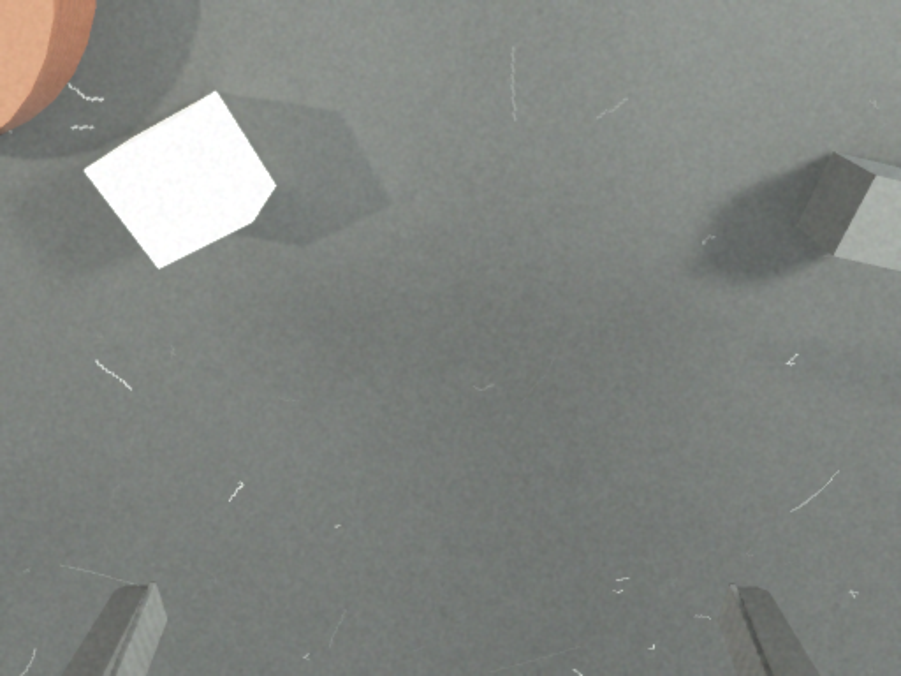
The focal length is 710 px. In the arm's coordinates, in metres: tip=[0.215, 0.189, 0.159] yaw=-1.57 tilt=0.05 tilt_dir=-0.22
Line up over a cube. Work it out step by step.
Cube: pixel (183, 180)
Where the gripper would land: (441, 270)
Gap right in the picture ≈ -0.067 m
Gap up in the picture ≈ 0.039 m
Picture right, in the arm's axes = (cos(yaw), sin(yaw)) = (cos(-1.57), sin(-1.57)) = (0.001, -1.000)
Picture up, in the arm's axes = (-sin(yaw), cos(yaw)) = (1.000, 0.001)
Move = gap right × picture right + gap up × picture up = -0.067 × (0.001, -1.000) + 0.039 × (1.000, 0.001) = (0.039, 0.067) m
Goal = tip + move = (0.215, 0.189) + (0.039, 0.067) = (0.254, 0.256) m
Distance to move = √(0.039² + 0.067²) = 0.078 m
Lined up already (within 0.02 m)? 0.078 ≥ 0.02, so no
